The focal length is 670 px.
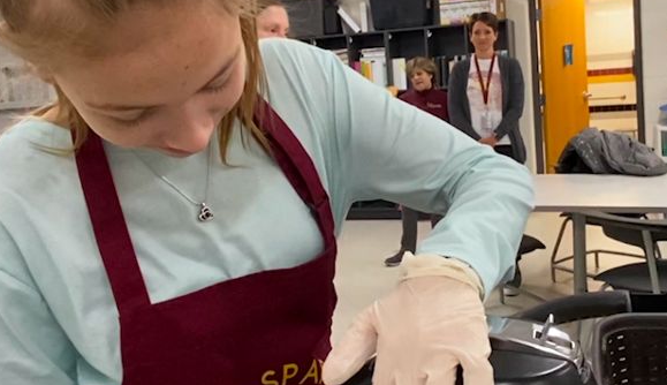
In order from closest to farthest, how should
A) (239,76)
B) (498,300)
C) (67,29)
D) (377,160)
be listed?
(67,29) < (239,76) < (377,160) < (498,300)

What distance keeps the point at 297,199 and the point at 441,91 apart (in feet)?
14.1

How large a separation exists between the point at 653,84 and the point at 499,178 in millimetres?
5701

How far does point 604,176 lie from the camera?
3299 mm

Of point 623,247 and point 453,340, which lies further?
point 623,247

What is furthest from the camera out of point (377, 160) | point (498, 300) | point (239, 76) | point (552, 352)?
point (498, 300)

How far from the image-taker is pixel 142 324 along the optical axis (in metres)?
0.70

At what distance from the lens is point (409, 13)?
19.9 ft

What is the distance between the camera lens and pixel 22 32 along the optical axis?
0.61 metres

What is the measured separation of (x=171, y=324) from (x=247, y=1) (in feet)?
1.13

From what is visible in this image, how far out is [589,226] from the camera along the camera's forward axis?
5.03m

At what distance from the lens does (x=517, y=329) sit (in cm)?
55

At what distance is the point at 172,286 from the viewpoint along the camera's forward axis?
725mm

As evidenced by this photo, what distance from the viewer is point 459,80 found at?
4.33 m

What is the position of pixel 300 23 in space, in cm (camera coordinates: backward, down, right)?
(-632, -162, -30)

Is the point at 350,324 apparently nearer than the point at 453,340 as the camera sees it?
No

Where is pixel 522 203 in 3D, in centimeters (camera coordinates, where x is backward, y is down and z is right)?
(-83, 1, 24)

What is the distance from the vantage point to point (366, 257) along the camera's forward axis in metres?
4.85

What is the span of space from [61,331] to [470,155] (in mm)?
513

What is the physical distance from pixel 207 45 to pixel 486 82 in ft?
12.8

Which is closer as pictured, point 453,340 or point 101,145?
point 453,340

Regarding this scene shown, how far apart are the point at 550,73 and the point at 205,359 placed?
245 inches

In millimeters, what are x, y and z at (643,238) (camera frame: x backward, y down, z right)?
(-2641, 185, 1276)
